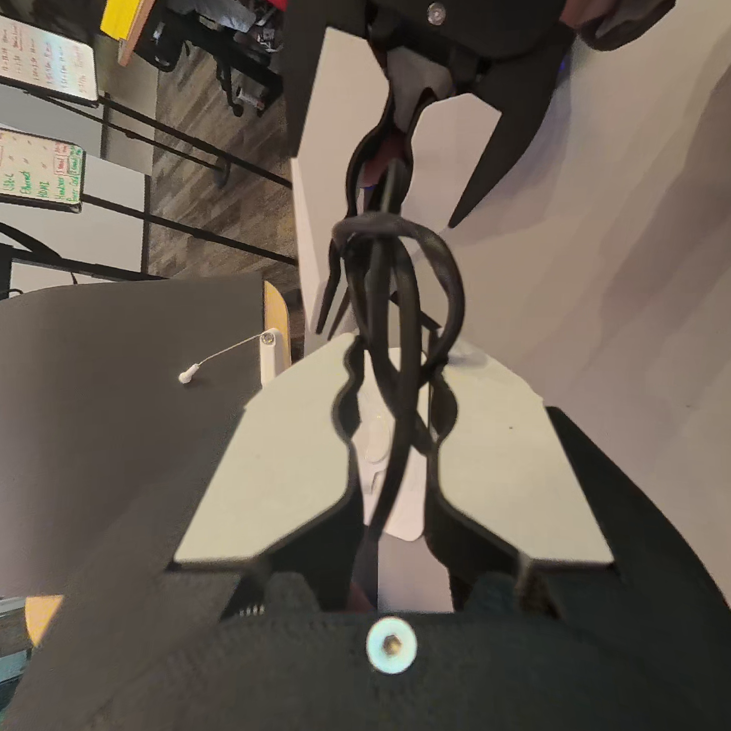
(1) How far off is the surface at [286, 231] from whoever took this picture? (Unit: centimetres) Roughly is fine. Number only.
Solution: 225
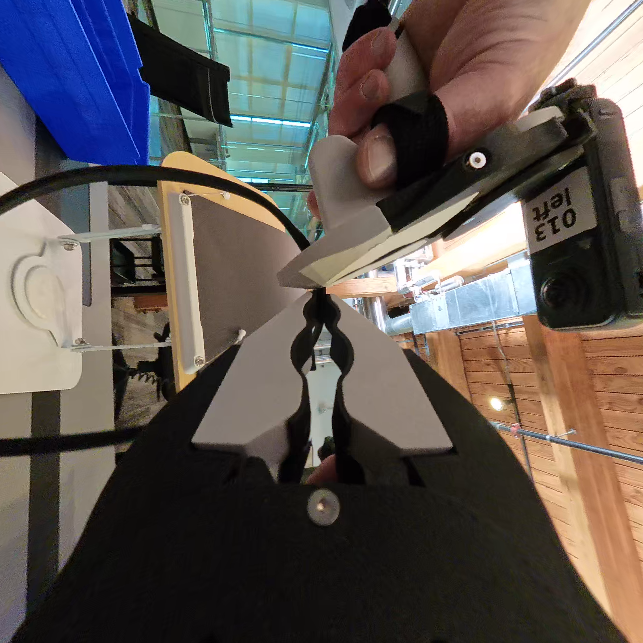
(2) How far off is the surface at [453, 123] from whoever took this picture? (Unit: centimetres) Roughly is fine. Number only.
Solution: 11
